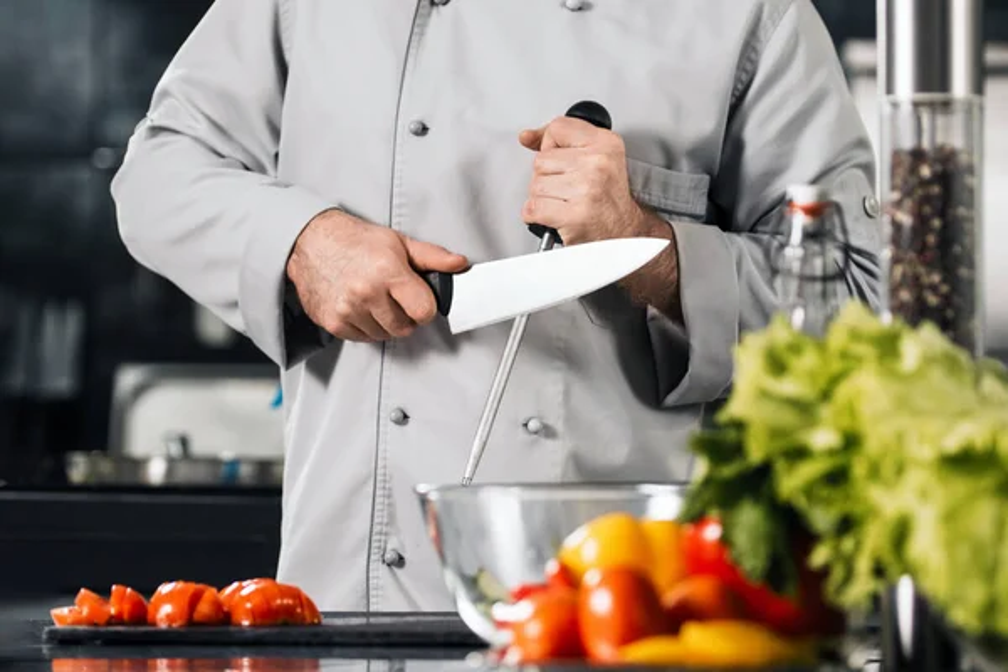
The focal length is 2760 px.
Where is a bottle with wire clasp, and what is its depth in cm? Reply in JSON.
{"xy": [812, 261], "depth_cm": 202.3}
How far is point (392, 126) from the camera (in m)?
2.933
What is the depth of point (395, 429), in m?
2.883
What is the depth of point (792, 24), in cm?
298.7
